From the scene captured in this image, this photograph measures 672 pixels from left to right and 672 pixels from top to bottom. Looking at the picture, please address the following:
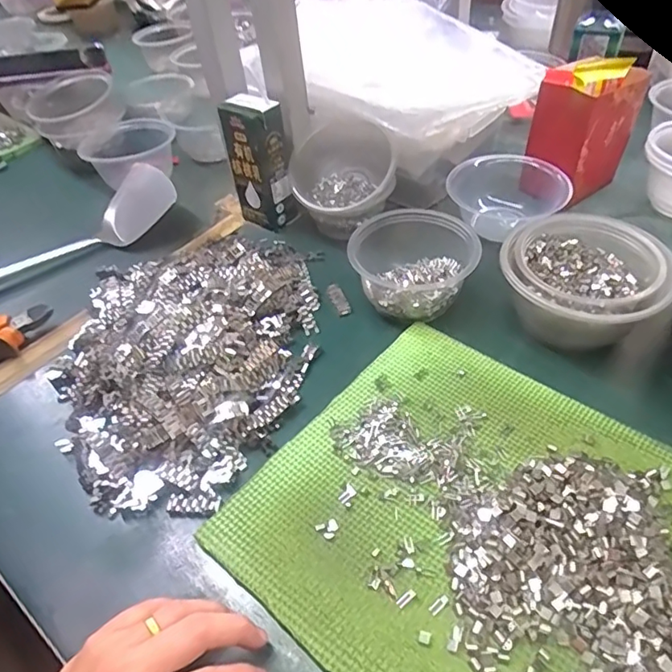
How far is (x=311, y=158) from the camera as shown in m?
0.611

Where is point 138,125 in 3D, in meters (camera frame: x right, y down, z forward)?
(-0.281, -0.299, 0.780)

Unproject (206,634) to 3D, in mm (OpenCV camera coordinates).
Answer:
(-69, 158, 286)

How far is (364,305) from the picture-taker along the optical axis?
1.762ft

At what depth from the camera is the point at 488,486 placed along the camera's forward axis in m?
0.370

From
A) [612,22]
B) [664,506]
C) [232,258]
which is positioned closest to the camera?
[664,506]

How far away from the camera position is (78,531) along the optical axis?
38.6 cm

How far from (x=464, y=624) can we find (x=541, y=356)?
0.245 metres

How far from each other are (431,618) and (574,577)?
0.089m

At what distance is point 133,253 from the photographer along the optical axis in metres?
0.623

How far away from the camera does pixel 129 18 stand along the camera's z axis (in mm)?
1526

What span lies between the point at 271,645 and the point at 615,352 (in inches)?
14.30

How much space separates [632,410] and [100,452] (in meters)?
0.429

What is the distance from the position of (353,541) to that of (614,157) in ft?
1.736

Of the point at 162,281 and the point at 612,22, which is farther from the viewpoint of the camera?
the point at 612,22

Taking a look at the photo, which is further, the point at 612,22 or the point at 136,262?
the point at 612,22

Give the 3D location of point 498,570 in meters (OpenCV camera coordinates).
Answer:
(0.098, 0.142, 0.325)

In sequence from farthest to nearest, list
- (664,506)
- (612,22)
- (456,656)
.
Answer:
(612,22) → (664,506) → (456,656)

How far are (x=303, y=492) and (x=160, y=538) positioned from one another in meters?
0.105

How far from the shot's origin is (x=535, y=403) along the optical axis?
0.423 metres

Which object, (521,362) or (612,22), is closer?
(521,362)

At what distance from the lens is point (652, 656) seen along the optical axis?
11.26 inches

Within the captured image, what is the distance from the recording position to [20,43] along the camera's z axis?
1168mm
